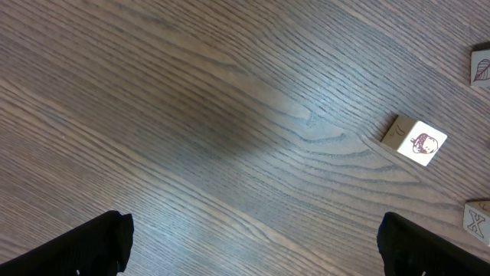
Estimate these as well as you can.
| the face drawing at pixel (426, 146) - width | 2.0 cm |
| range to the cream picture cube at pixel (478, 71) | 21.2 cm |
